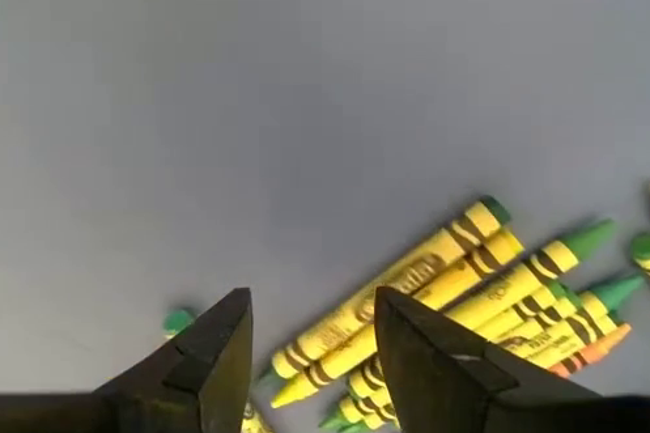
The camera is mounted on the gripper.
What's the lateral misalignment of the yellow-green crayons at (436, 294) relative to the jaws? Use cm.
3.4 to the right
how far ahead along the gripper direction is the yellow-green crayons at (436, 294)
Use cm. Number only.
1.1
